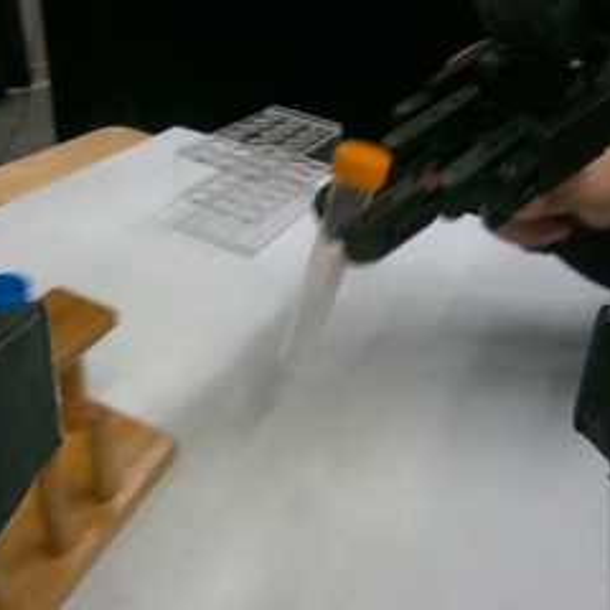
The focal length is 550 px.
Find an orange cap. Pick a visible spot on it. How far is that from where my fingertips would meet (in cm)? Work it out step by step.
Where the fingertips would meet: at (314, 337), depth ≈ 11.2 cm
Orange cap: at (359, 158), depth ≈ 20.5 cm
Ahead = object depth − fingertip depth = 20.5 − 11.2 = 9.3 cm
Right of the fingertips ≈ 2.6 cm
Down from the fingertips ≈ -6.1 cm
Distance = √(ahead² + right² + down²) = √(9.3² + 2.6² + (-6.1)²) = 11.4 cm
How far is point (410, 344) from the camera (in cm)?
39.0
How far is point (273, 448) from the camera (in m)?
0.303
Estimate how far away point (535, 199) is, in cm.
23.7
